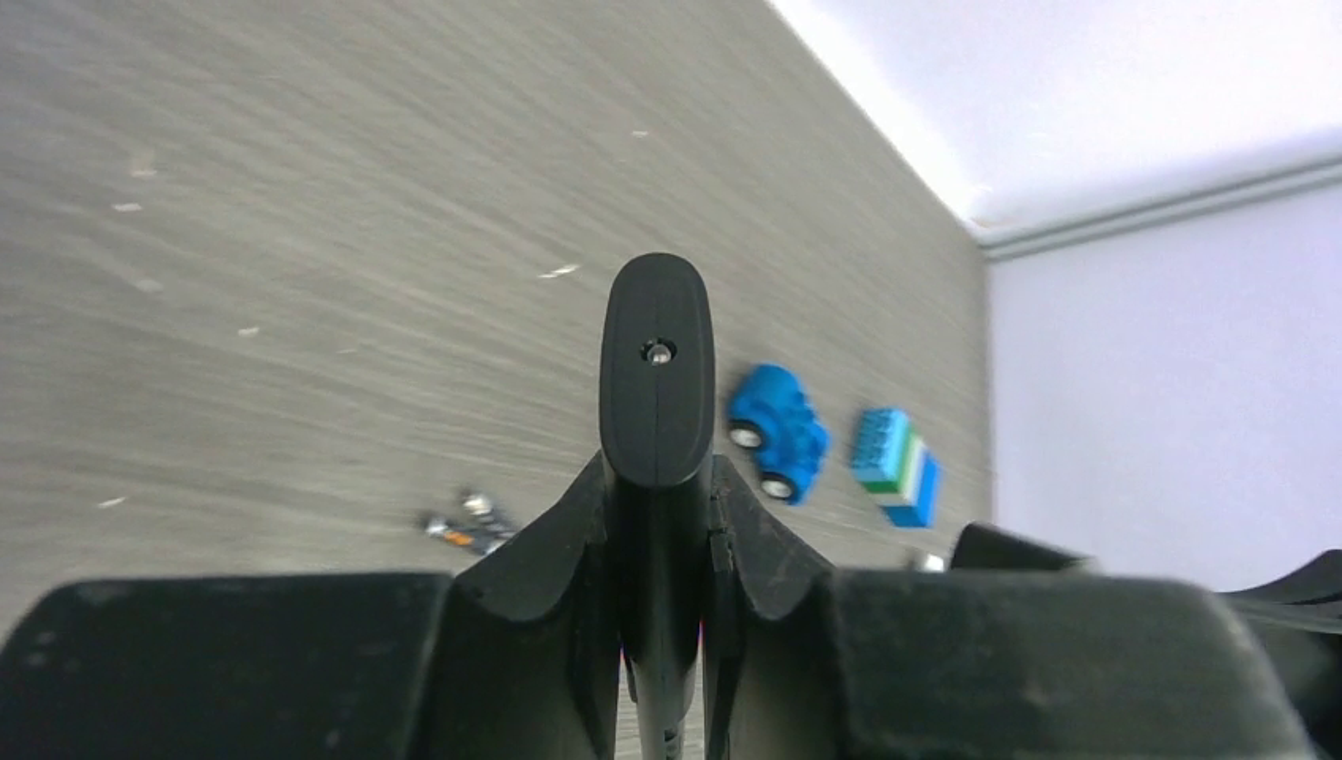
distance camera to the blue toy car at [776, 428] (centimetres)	45.5
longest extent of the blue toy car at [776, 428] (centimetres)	8.9
